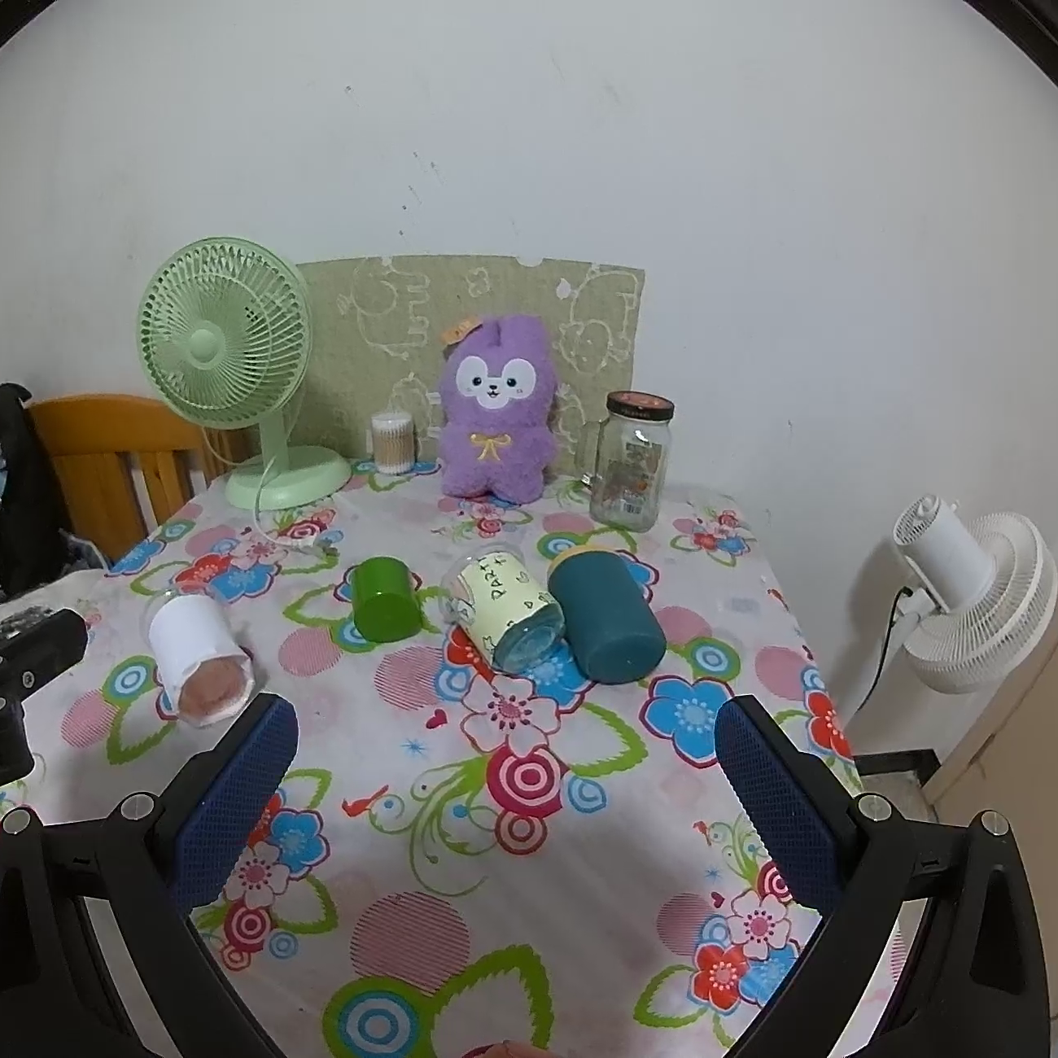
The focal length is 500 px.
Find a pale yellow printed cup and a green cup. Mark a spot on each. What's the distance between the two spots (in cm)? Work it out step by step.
Pale yellow printed cup: pixel (506, 609), depth ≈ 32.3 cm
Green cup: pixel (386, 599), depth ≈ 35.1 cm
Gap in the image plane ≈ 8.6 cm
Depth gap = 35.1 - 32.3 = 2.8 cm
Straight-line distance = √(gap in the image plane² + depth gap²) = √(8.6² + 2.8²) = 9.0 cm
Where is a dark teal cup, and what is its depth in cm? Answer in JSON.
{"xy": [605, 619], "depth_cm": 33.1}
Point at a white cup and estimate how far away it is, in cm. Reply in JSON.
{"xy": [201, 660], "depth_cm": 26.1}
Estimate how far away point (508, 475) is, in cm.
55.8
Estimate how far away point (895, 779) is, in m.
0.935
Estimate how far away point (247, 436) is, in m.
0.677
